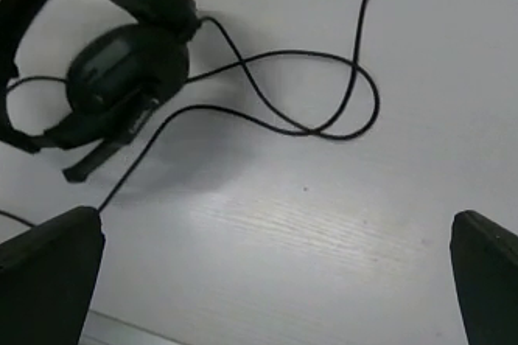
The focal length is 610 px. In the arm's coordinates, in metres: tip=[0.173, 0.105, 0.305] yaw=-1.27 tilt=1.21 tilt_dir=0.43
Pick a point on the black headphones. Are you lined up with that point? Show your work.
Black headphones: pixel (133, 69)
Going straight down, the gripper lands at: (435, 301)
Gap right in the image ≈ -0.177 m
Gap up in the image ≈ 0.150 m
Image right, in the arm's axes = (cos(yaw), sin(yaw)) = (cos(-1.27), sin(-1.27)) = (0.296, -0.955)
Image up, in the arm's axes = (-sin(yaw), cos(yaw)) = (0.955, 0.296)
Move = gap right · image right + gap up · image up = -0.177 · (0.296, -0.955) + 0.150 · (0.955, 0.296) = (0.091, 0.213) m
Target = tip + move = (0.173, 0.105) + (0.091, 0.213) = (0.264, 0.318) m
Length of the move = √(0.091² + 0.213²) = 0.232 m
Lined up (within 0.02 m)? 0.232 ≥ 0.02, so no
